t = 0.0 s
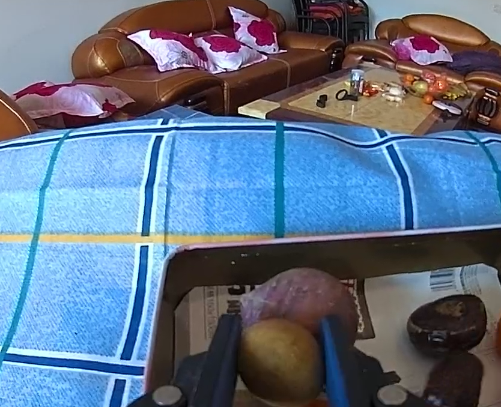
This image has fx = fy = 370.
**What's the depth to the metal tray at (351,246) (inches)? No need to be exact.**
7

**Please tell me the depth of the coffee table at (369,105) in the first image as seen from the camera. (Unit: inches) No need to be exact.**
58

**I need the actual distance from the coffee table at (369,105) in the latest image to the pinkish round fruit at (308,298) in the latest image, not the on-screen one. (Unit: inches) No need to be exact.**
59

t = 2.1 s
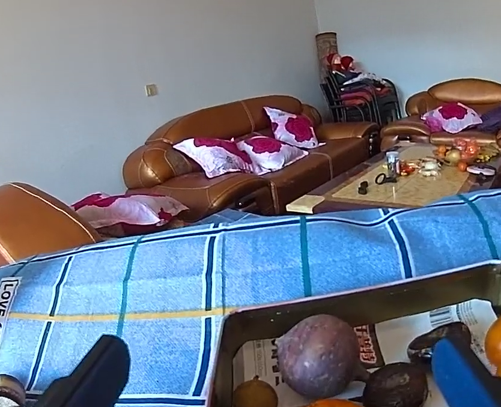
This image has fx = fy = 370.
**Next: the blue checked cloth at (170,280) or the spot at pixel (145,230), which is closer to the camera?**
blue checked cloth at (170,280)

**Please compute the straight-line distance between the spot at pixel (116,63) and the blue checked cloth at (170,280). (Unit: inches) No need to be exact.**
100

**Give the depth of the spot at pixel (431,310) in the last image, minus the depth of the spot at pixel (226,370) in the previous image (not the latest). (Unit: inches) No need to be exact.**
6

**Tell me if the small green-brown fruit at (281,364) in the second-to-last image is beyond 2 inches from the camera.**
yes

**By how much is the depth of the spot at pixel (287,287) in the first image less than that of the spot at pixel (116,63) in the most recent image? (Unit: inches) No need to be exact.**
89

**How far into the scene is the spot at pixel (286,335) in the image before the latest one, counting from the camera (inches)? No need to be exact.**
4

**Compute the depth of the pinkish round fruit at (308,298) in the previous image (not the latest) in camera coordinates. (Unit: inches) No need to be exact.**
5

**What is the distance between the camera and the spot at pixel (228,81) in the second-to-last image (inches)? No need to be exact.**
80

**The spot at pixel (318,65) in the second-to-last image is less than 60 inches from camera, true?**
no

